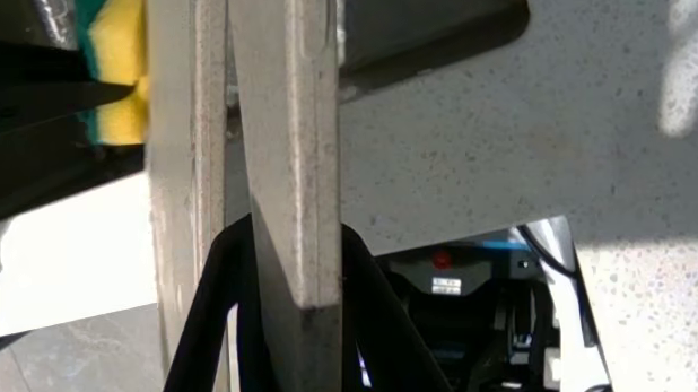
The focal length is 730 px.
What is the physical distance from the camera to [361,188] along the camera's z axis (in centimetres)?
48.4

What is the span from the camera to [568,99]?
0.435 meters

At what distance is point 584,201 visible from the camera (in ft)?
1.458

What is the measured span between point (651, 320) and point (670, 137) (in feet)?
0.349

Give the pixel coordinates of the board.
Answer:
[279,22]

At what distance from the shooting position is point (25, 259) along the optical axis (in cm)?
57.9

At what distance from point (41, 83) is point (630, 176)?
322mm

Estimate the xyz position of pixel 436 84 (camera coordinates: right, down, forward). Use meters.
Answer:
(0.050, -0.066, 0.455)

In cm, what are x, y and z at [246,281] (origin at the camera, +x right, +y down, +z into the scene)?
(-1.6, 1.4, 11.3)

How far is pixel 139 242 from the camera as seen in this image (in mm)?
526

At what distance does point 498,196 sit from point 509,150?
28mm

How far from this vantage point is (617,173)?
1.430 feet

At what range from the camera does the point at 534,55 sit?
435 mm

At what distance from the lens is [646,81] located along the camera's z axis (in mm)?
421

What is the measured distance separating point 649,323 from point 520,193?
0.105m
